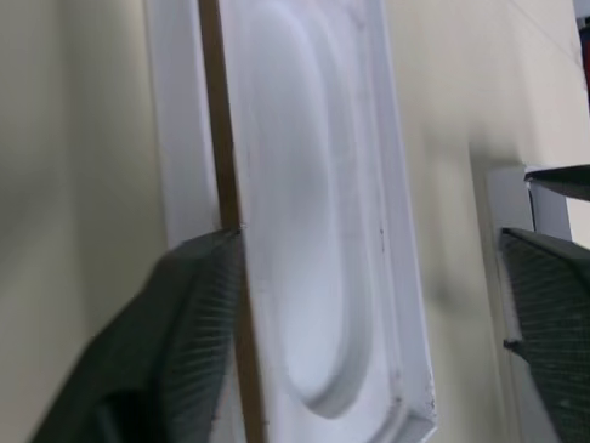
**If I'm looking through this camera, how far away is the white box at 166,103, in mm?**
around 123 mm

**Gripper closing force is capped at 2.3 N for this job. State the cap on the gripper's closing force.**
2.3 N

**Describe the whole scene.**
A white, tray-like object with a raised rim lies on a pale cream surface, next to a white strip with a brown band between them. Dark ribbed gripper fingers reach in from the lower left and the right. Another white object is partly visible by the right finger.

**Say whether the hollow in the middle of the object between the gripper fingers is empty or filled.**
The hollow looks empty.

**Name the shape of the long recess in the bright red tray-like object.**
Elongated oval, but the object is white.

